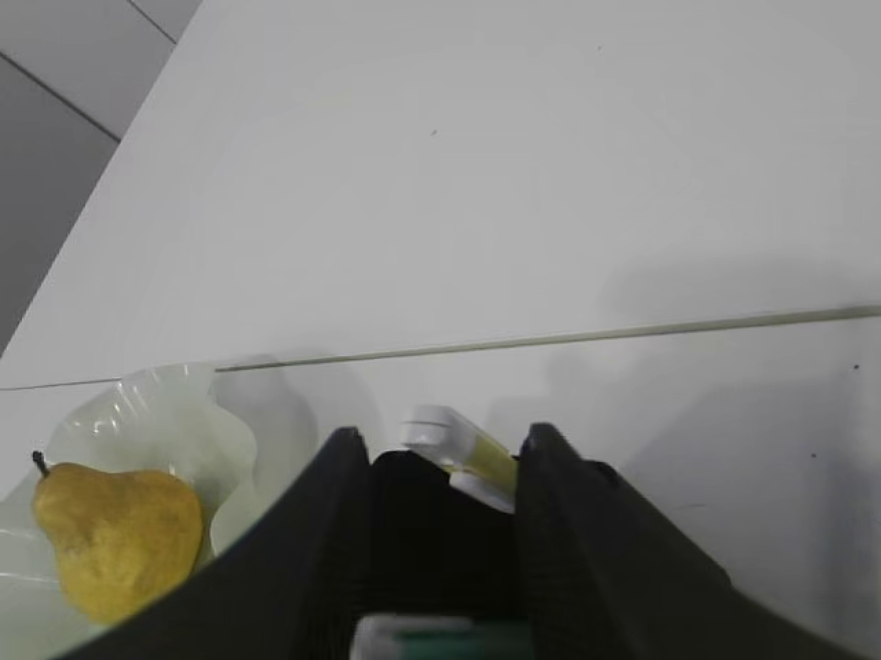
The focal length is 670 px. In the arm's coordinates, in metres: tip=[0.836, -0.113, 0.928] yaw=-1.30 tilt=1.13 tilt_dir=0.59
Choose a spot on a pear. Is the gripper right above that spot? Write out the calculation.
Pear: pixel (124, 530)
Going straight down, the gripper lands at: (684, 591)
Gap right in the image ≈ -0.250 m
Gap up in the image ≈ 0.053 m
Image right, in the arm's axes = (cos(yaw), sin(yaw)) = (cos(-1.30), sin(-1.30)) = (0.267, -0.964)
Image up, in the arm's axes = (-sin(yaw), cos(yaw)) = (0.964, 0.267)
Move = gap right · image right + gap up · image up = -0.250 · (0.267, -0.964) + 0.053 · (0.964, 0.267) = (-0.016, 0.255) m
Goal = tip + move = (0.836, -0.113) + (-0.016, 0.255) = (0.820, 0.142) m
Length of the move = √((-0.016)² + 0.255²) = 0.256 m
Lined up (within 0.02 m)? 0.256 ≥ 0.02, so no
